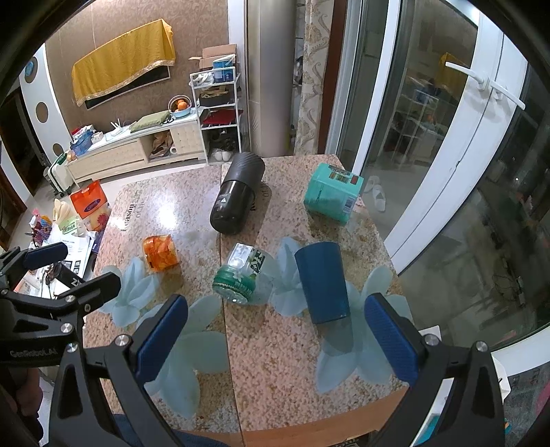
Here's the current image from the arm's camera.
Looking at the picture, what's the actual width of the teal box near [333, 193] (cm)? A rough figure will do. Don't use digits. Nine centimetres
Before I pick it up, is the black cylinder near [237, 193] wider than 16 centimetres? Write 1 for yes and 0 for no. 0
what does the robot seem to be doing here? handling items on a table
Depth comparison between the black cylinder near [237, 193] and the granite table near [275, 361]: which is farther? The black cylinder
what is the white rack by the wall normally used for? storing things on its shelves
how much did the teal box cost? the photo doesn't show a price, so i can't tell.
